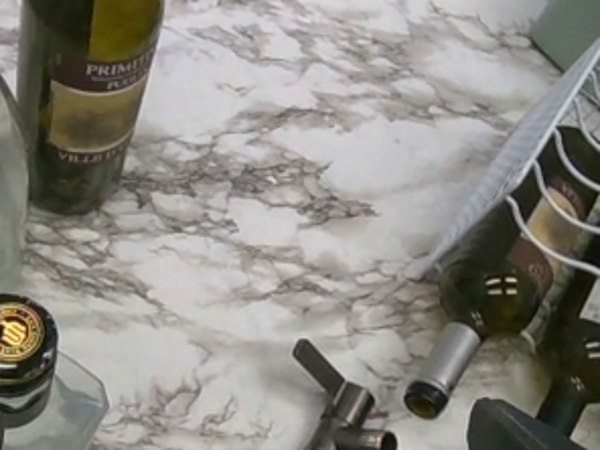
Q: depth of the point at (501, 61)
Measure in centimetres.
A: 80.5 cm
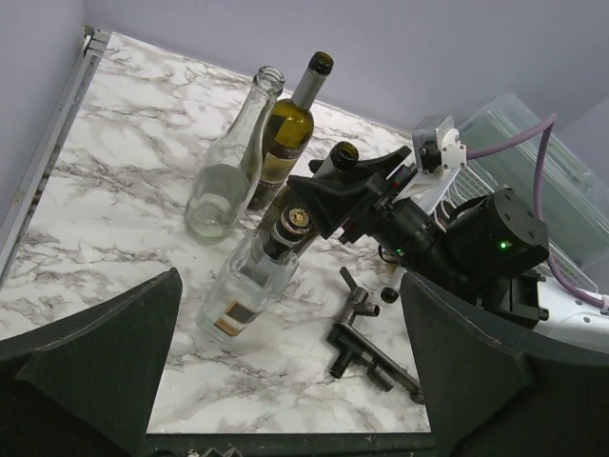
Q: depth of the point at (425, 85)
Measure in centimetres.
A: 89.8 cm
